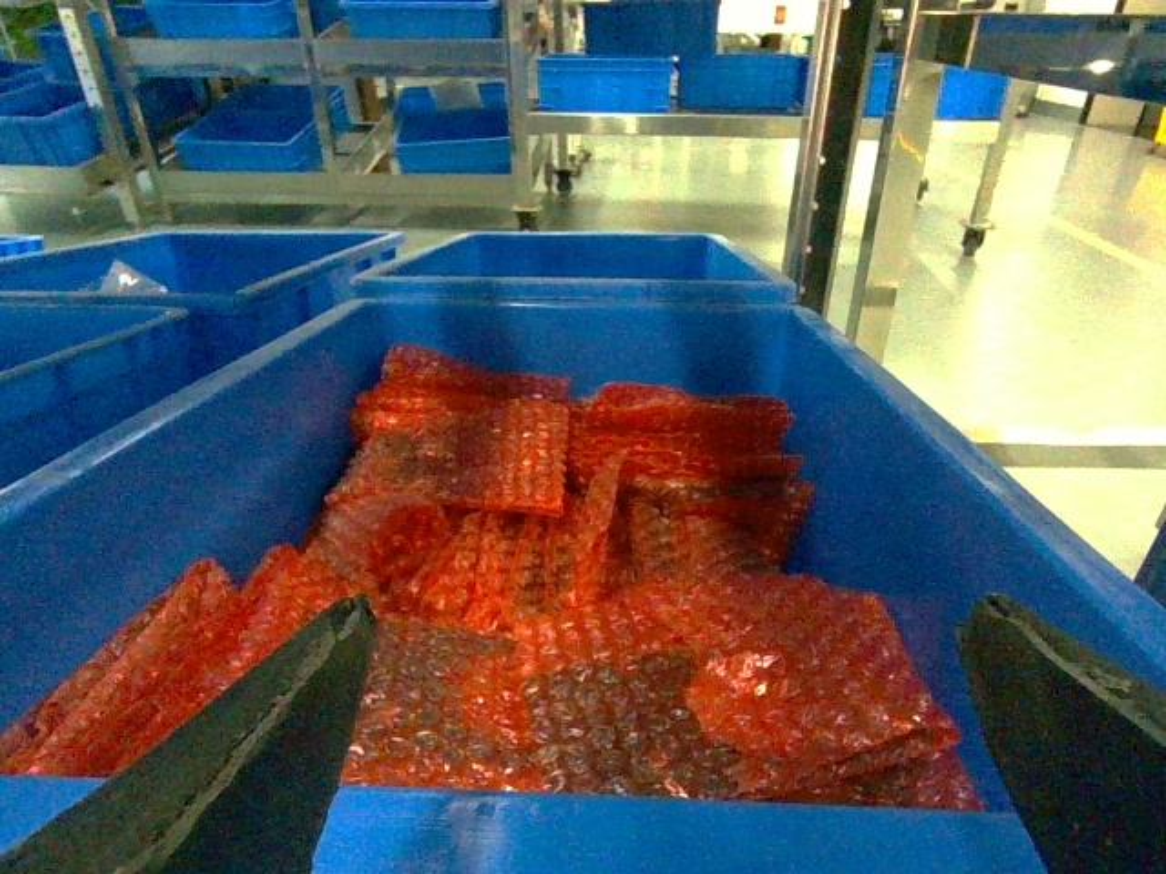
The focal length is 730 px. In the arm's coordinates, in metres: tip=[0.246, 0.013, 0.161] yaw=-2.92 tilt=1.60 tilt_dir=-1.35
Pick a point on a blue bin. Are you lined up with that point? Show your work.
Blue bin: at (221, 472)
Going straight down, the gripper lands at: (645, 839)
Gap right in the image: about -0.190 m
Gap up in the image: about 0.219 m
Image right, in the arm's axes = (cos(yaw), sin(yaw)) = (cos(-2.92), sin(-2.92)) = (-0.976, -0.220)
Image up, in the arm's axes = (-sin(yaw), cos(yaw)) = (0.220, -0.976)
Move = gap right * image right + gap up * image up = -0.190 * (-0.976, -0.220) + 0.219 * (0.220, -0.976) = (0.234, -0.172) m
New position = tip + move = (0.246, 0.013) + (0.234, -0.172) = (0.480, -0.159) m
Length of the move = sqrt(0.234^2 + (-0.172)^2) = 0.290 m
Lined up (within 0.02 m)? 0.290 >= 0.02, so no
